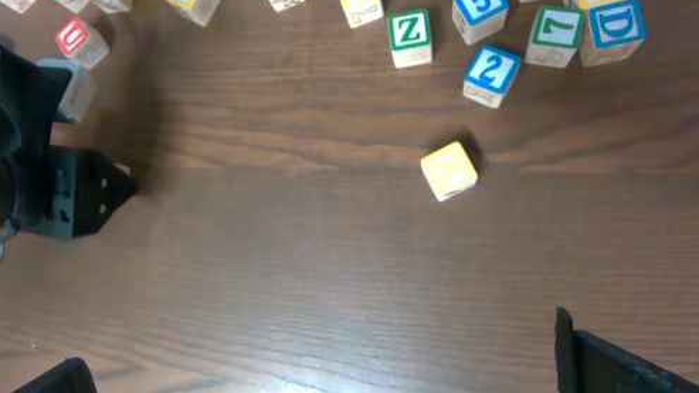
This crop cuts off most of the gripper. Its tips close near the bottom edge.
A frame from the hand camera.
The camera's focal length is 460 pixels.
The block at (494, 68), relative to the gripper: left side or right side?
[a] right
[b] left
[a] right
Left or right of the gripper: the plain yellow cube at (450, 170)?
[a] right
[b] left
[a] right
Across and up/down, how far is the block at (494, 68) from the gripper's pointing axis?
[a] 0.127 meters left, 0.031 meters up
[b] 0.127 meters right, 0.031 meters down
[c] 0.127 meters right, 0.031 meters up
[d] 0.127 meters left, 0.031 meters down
[c] 0.127 meters right, 0.031 meters up
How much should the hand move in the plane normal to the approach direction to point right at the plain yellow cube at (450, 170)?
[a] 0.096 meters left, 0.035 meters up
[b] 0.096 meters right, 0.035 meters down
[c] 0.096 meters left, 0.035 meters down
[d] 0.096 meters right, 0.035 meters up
[b] 0.096 meters right, 0.035 meters down
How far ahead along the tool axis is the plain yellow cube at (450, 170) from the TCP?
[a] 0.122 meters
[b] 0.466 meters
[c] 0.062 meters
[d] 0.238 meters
[d] 0.238 meters
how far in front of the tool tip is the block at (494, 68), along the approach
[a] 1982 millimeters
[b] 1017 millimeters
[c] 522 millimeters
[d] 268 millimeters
[d] 268 millimeters
